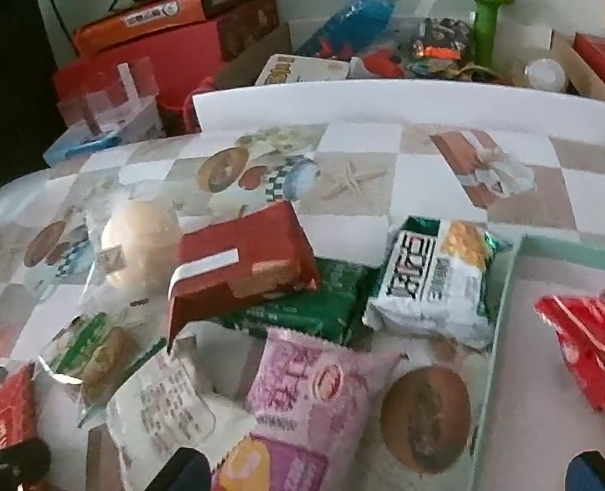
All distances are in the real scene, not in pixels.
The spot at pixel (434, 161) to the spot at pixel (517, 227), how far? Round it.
Straight line: 3 inches.
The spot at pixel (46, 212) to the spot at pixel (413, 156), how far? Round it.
They're about 13 inches apart.
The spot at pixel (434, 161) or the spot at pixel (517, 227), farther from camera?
The spot at pixel (434, 161) lies farther out.
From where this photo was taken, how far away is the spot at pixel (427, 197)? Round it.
Roughly 11 inches.
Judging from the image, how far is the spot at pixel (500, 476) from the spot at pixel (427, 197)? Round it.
Looks like 7 inches.
